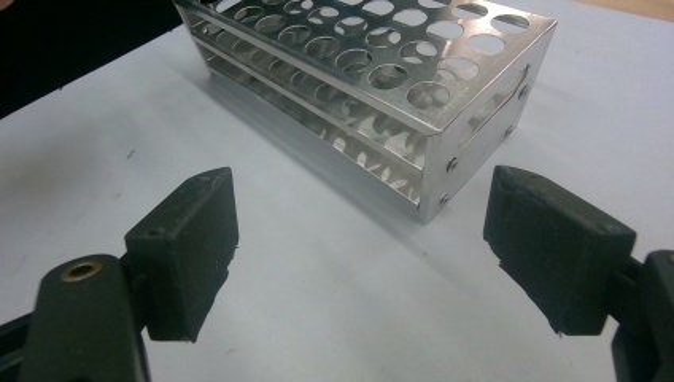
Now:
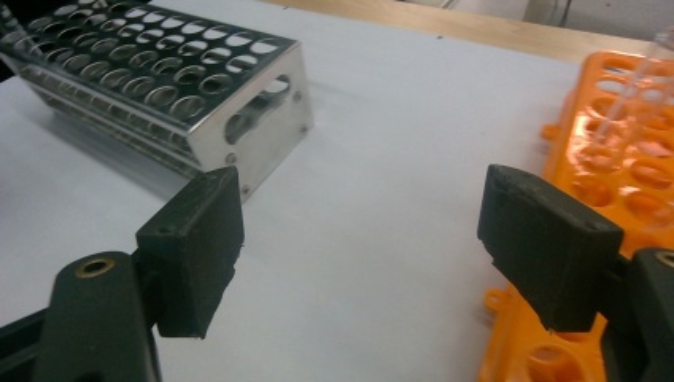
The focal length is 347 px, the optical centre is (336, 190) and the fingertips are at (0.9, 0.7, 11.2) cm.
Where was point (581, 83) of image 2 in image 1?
out of view
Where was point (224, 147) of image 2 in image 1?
[454, 149]
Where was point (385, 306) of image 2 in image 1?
out of view
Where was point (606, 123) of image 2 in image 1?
out of view
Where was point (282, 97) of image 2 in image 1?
[512, 92]
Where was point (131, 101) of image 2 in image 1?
[348, 77]
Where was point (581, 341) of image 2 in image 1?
out of view
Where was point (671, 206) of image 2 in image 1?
out of view
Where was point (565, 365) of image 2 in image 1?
out of view
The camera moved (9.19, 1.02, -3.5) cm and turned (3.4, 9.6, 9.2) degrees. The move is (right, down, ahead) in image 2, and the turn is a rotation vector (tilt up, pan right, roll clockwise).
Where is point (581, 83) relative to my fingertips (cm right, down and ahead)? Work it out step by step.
Match in image 1: out of view, so can't triangulate
Depth ≈ 21.5 cm
Right of the camera = (x - centre x) * depth / focal length = (581 - 336) * 21.5 / 347 = 15.2 cm
Down from the camera = (y - centre y) * depth / focal length = (83 - 190) * 21.5 / 347 = -6.6 cm
Offset = (right, down, depth) - fingertips = (15.2, -6.6, 21.5) - (0.9, 0.7, 11.2) = (14.3, -7.3, 10.3) cm
If I closed now, would that point be between the fingertips? no
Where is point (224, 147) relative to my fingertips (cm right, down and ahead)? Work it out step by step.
Match in image 1: (454, 149)
Lens distortion: small
Without the rotation = (454, 149) rotated by (-3.4, -9.6, -9.2) degrees = (386, 158)
Parallax in x = 386 - 224 = 162 px
Pixels from centre = 386 - 336 = 50 px
Depth = (focal length * move right - pixels from centre * move ahead) / parallax = (347 * 9.19 - 50 * (-3.5)) / 162 = (3188.93 - (-175)) / 162 = 3363.93 / 162 = 20.8 cm
Right of the camera = (x - centre x) * depth / focal length = (224 - 336) * 20.8 / 347 = -6.7 cm
Down from the camera = (y - centre y) * depth / focal length = (147 - 190) * 20.8 / 347 = -2.6 cm
Offset = (right, down, depth) - fingertips = (-6.7, -2.6, 20.8) - (0.9, 0.7, 11.2) = (-7.6, -3.3, 9.6) cm
If I closed now, would that point be between the fingertips? no
